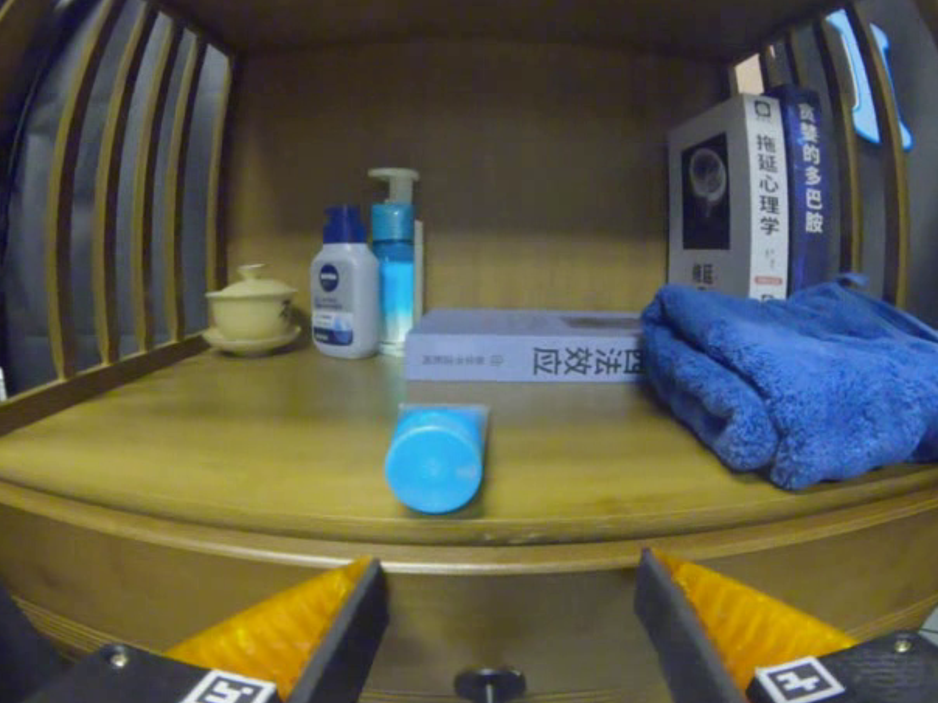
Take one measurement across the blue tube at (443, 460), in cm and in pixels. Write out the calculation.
Physical span ≈ 3.2 cm
Edges: (385, 460), (485, 460)
Span in the image = 485 − 385 = 100 px
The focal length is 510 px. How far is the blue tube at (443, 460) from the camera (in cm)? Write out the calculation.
Depth = focal length × physical span ÷ span in the image = 510 × 3.2 ÷ 100 = 16.3 cm
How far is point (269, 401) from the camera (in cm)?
28.4
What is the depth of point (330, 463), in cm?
20.3
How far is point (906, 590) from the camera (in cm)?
17.2
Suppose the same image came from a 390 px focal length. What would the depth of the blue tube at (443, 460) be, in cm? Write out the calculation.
Depth = focal length × physical span ÷ span in the image = 390 × 3.2 ÷ 100 = 12.5 cm
